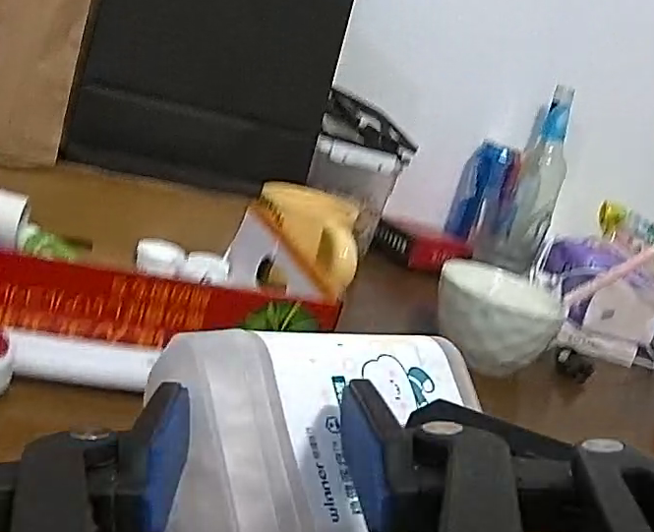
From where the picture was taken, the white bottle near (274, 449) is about 15.1 cm away.
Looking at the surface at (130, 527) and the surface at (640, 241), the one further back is the surface at (640, 241).
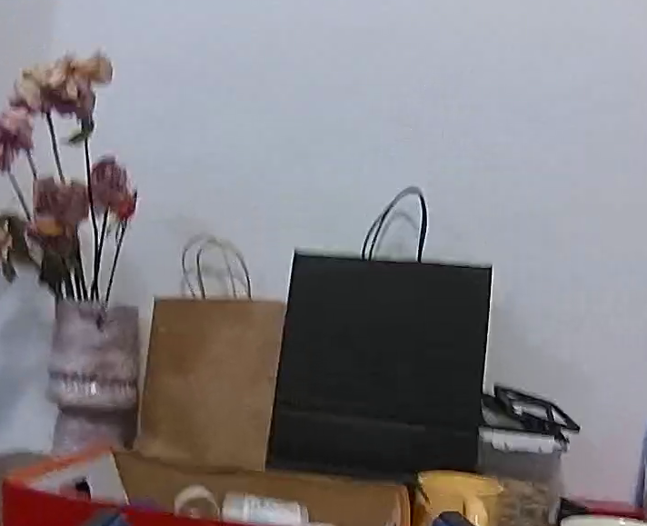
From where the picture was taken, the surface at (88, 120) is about 77.1 cm away.
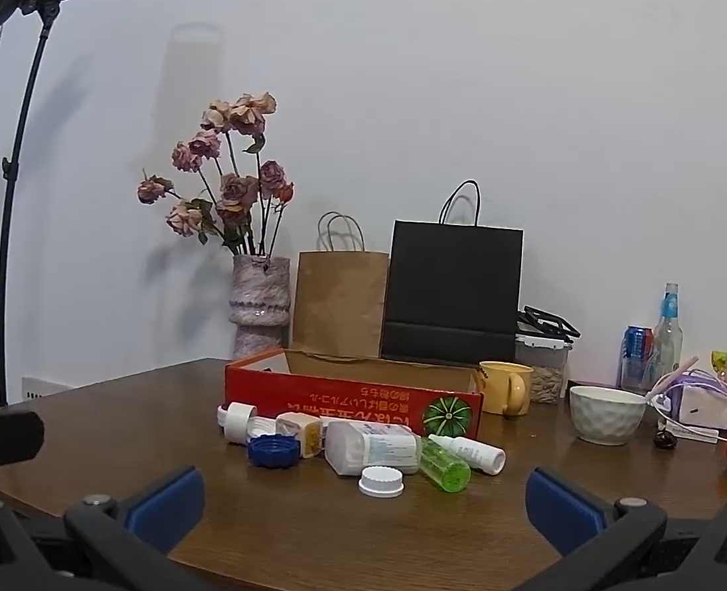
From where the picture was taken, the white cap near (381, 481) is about 42.2 cm away.
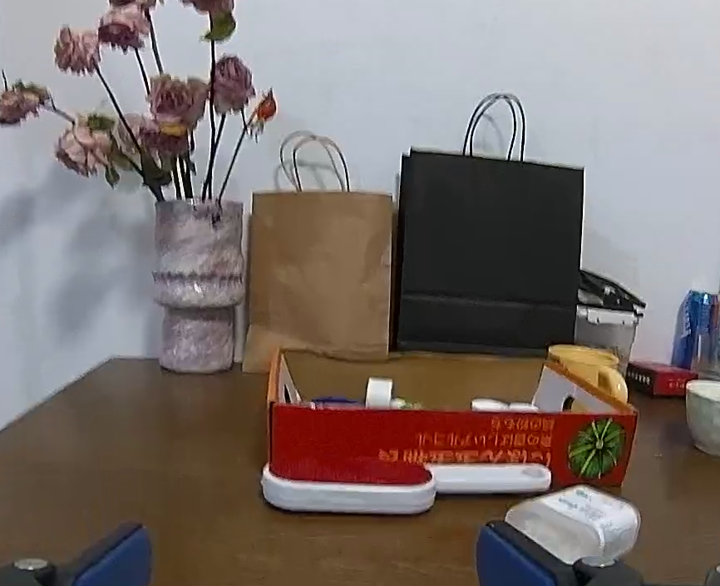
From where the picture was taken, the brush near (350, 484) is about 43.8 cm away.
